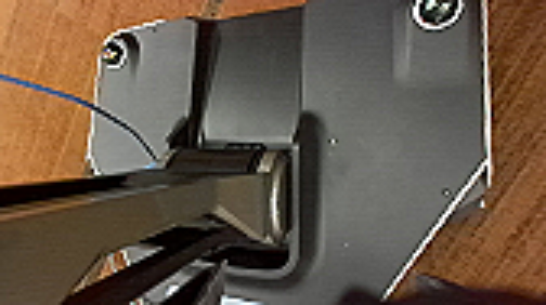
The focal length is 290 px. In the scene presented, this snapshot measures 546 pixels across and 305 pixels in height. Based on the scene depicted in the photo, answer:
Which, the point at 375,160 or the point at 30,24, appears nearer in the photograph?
the point at 375,160

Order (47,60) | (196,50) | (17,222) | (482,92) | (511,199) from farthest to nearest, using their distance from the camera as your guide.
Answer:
(47,60), (511,199), (196,50), (482,92), (17,222)

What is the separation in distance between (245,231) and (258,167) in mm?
76

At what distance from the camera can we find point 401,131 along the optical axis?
1.247ft

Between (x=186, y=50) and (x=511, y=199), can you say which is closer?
(x=186, y=50)

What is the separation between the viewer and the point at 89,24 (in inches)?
36.95

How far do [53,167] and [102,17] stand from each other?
0.55m

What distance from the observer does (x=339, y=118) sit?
40.2 cm

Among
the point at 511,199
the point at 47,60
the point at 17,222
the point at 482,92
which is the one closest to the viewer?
the point at 17,222

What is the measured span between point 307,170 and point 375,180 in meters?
0.09

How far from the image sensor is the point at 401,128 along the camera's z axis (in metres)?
0.38

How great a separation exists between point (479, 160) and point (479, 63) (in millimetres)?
119

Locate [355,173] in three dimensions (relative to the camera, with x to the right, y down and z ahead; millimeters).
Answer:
(110, 28, 389)

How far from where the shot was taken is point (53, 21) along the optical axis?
3.265 ft

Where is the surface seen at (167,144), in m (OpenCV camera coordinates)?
(-0.178, -0.014, 0.498)

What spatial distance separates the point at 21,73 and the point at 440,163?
134.4cm

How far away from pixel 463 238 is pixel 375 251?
0.34m

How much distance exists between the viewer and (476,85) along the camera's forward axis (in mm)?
356

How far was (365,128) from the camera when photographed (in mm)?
392

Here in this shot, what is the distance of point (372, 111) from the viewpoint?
1.286 ft

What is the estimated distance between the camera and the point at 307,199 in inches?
15.74

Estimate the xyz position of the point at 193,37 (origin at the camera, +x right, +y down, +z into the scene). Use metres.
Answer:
(-0.135, -0.198, 0.503)

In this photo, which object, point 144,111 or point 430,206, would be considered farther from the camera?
point 144,111
